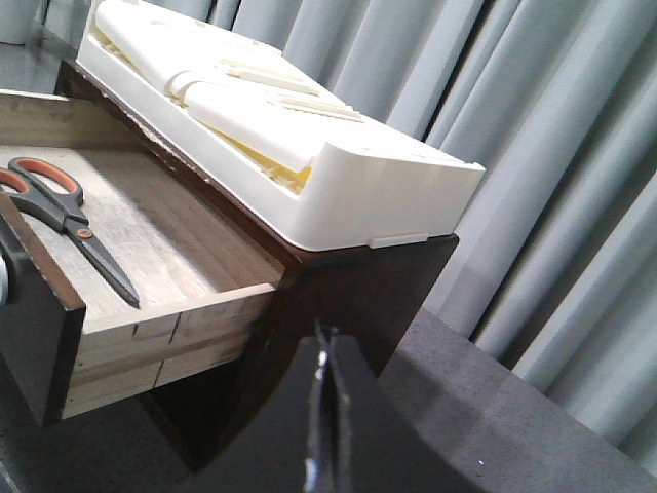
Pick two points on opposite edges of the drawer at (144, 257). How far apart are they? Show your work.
Physical size: about 15.0 cm
Opposite edges: (6, 257), (271, 257)
Apparent size = 271 - 6 = 265 px
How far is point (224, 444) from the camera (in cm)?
38.0
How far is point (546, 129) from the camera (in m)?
0.690
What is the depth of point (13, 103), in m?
0.445
